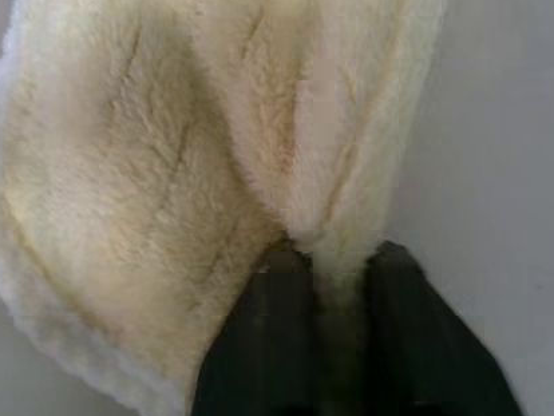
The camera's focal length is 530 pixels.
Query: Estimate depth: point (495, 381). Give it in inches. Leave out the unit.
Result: 2.6
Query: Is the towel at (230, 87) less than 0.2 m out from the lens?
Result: yep
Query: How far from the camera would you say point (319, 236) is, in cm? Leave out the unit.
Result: 8.4
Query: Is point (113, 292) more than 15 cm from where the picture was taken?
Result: nope
